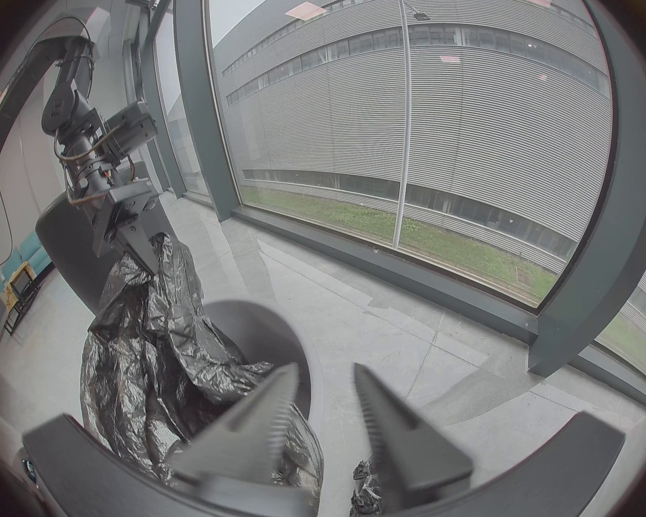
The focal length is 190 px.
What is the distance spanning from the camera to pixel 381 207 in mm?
523

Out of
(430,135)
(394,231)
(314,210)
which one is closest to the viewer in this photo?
(430,135)

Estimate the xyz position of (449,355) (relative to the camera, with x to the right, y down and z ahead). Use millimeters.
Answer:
(272, 205, 324)

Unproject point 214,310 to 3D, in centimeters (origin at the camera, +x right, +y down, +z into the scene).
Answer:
(-13.9, 6.6, 21.3)

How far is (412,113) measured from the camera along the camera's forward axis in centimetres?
34.0

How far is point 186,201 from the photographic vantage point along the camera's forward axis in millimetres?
1550

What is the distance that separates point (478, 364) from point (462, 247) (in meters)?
0.283

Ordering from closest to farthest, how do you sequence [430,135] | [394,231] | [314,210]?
[430,135] → [394,231] → [314,210]

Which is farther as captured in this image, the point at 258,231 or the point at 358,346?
the point at 258,231

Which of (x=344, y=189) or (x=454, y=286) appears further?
(x=344, y=189)

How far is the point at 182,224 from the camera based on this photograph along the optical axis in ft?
3.587

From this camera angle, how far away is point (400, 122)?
369 mm

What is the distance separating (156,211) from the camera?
0.375 meters

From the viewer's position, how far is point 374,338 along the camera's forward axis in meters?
0.389

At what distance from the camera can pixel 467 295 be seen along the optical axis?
1.277 ft

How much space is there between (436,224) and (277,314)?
0.448 meters

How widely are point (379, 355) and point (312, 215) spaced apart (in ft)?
1.800

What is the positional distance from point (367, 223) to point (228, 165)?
0.841m

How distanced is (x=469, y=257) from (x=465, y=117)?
333mm

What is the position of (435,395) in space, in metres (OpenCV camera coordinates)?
(0.215, 0.257, 0.268)

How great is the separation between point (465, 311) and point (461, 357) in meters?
0.119

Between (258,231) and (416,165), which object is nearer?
(416,165)

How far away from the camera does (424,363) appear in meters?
0.323
